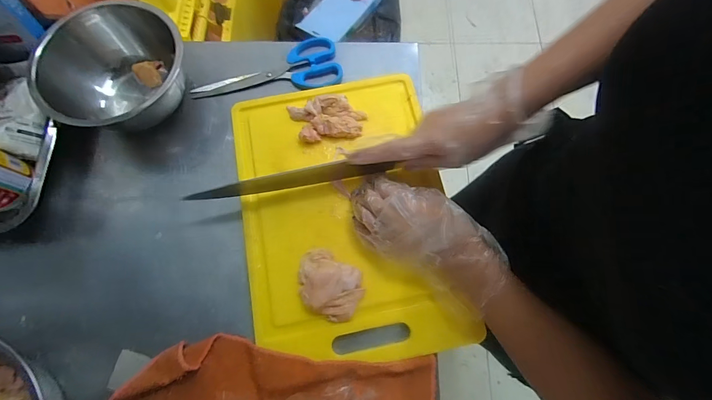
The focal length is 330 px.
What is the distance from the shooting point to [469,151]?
1.091 ft

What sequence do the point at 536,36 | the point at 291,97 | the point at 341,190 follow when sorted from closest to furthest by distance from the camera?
the point at 341,190, the point at 291,97, the point at 536,36

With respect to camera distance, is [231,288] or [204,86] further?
[204,86]

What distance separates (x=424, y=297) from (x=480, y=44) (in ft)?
4.823

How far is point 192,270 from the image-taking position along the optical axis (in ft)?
1.299

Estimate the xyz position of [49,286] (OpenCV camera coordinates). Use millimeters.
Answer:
(-362, 102, 392)

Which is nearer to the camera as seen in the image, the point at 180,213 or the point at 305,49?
the point at 180,213

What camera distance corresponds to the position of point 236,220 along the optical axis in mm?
413

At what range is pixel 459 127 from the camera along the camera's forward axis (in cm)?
32.9

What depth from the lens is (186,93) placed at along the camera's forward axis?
45.5 centimetres

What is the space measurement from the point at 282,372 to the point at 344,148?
0.263 meters

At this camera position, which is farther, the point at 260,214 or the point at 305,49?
the point at 305,49

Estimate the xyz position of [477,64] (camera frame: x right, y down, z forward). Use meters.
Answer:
(0.542, -0.604, 1.482)

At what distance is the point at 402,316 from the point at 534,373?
13.1 centimetres

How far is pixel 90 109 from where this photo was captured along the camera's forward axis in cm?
40.4

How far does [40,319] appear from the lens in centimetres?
37.7

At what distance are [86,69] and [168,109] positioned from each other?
0.097 metres

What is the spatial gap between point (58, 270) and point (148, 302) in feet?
0.409

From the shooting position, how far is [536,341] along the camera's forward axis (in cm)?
31.1

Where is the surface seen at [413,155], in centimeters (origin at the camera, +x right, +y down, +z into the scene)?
(6.1, -4.7, 34.8)

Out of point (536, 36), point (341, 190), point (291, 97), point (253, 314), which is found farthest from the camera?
point (536, 36)

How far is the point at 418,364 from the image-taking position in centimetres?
35.1

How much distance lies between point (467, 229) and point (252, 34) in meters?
0.894
